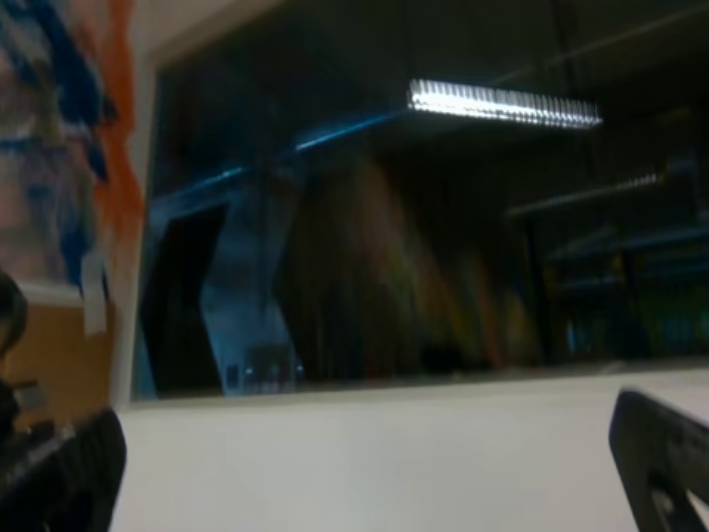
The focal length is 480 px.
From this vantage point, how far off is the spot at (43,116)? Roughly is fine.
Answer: 105 centimeters.
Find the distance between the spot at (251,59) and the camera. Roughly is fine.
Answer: 114 centimeters.
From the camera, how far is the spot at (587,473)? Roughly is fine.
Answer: 58 centimeters.
